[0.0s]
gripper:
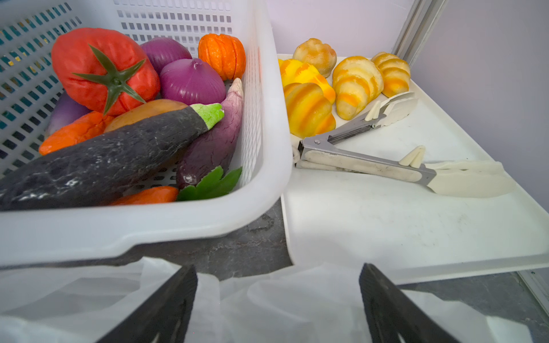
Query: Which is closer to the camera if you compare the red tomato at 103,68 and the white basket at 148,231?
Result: The white basket
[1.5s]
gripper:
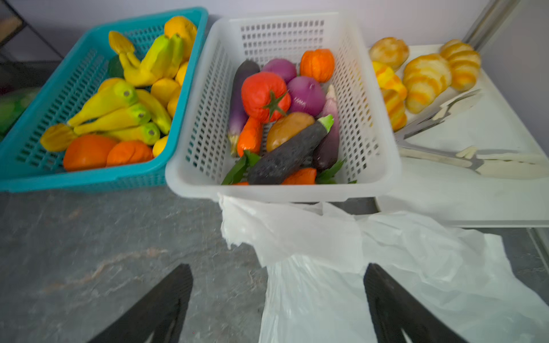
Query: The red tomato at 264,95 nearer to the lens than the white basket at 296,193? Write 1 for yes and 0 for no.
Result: 0
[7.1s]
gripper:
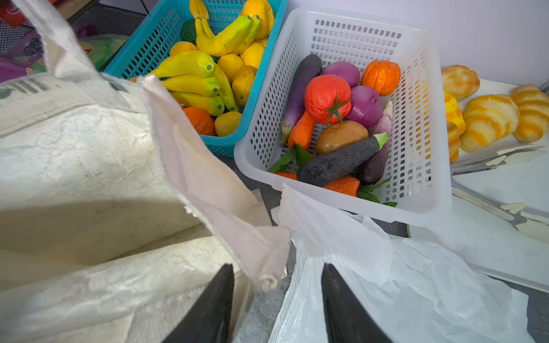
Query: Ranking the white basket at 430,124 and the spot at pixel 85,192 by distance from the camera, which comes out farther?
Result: The white basket at 430,124
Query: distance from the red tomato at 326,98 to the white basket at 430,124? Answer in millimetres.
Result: 150 millimetres
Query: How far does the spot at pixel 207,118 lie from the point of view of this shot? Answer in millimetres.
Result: 329 millimetres
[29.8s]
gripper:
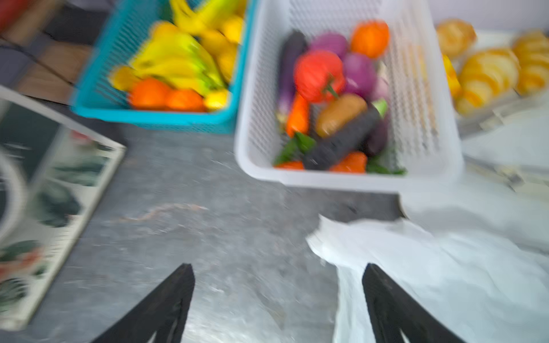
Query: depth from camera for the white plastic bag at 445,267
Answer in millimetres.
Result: 234 millimetres
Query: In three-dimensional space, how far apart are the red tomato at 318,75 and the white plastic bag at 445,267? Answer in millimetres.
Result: 285 millimetres
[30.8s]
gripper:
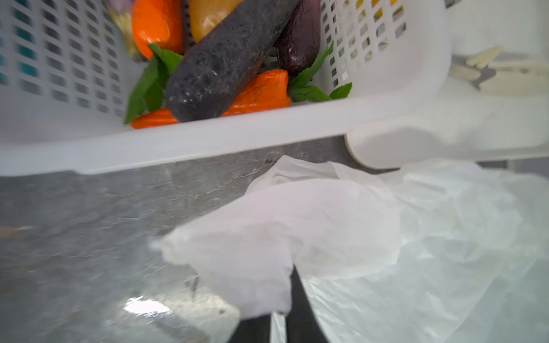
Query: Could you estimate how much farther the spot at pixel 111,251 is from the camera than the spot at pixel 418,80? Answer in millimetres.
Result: 74 millimetres
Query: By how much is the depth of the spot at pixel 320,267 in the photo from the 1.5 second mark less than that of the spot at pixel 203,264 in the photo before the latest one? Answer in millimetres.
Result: 70 millimetres
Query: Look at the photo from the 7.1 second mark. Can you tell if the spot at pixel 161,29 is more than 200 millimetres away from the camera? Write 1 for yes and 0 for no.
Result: 1
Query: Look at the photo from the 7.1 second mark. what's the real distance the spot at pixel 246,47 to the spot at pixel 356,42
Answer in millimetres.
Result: 223 millimetres
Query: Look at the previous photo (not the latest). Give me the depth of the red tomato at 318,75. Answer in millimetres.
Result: 283 millimetres
